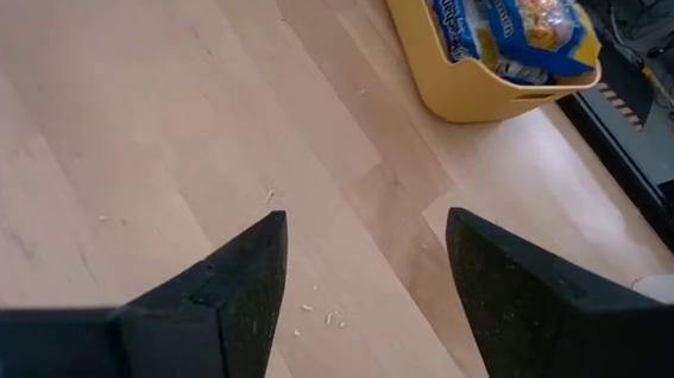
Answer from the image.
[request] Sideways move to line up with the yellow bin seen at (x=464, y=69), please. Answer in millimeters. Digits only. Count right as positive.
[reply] +85
